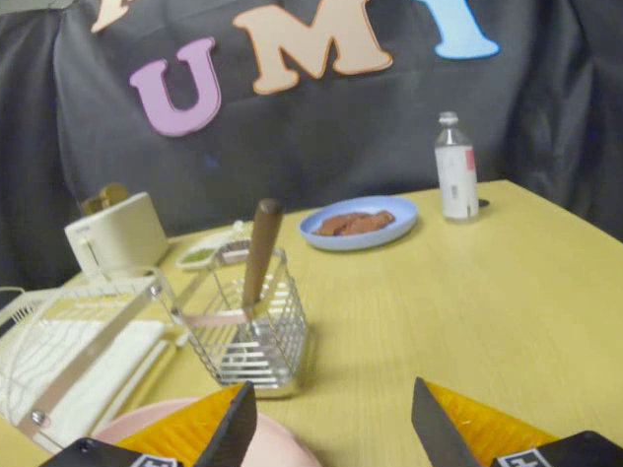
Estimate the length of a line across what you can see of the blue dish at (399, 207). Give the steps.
Actual size ≈ 19.4 cm
Opposite edges: (300, 233), (417, 214)
Size in pixels = √((417 − 300)² + (233 − 214)²) = 119 px
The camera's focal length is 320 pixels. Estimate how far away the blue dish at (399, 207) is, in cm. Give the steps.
Depth = focal length × actual size ÷ size in pixels = 320 × 19.4 ÷ 119 = 52.2 cm
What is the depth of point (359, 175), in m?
0.785
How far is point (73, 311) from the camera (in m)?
0.437
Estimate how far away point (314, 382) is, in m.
0.232
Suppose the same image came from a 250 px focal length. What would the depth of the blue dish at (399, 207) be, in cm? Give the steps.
Depth = focal length × actual size ÷ size in pixels = 250 × 19.4 ÷ 119 = 40.8 cm
